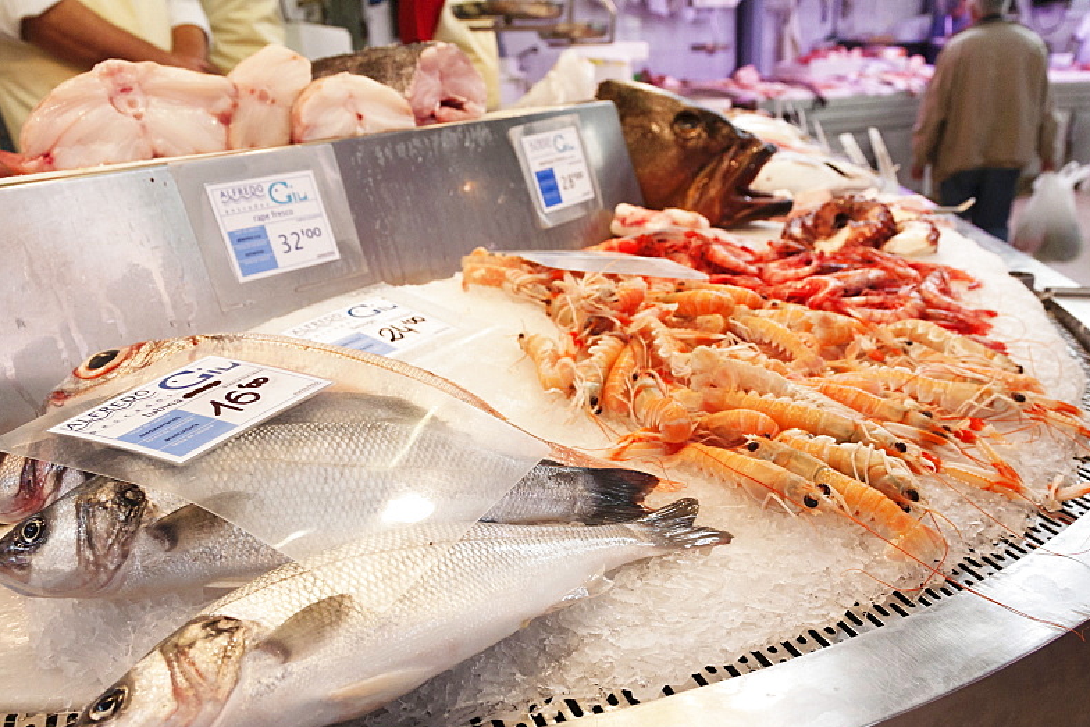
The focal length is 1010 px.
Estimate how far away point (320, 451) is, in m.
0.671
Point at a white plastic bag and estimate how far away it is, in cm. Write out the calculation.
Position in the image: (1050, 217)
Edges: (1040, 259), (1069, 161)
Size in pixels = √((1069 - 1040)² + (259 - 161)²) = 102 px
True size ≈ 35.2 cm
Distance = focal length · true size / size in pixels = 1010 · 35.2 / 102 = 348.5 cm
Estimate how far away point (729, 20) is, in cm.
495.2
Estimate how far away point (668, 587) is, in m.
0.710
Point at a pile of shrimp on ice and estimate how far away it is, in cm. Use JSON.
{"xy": [807, 369], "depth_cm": 109.7}
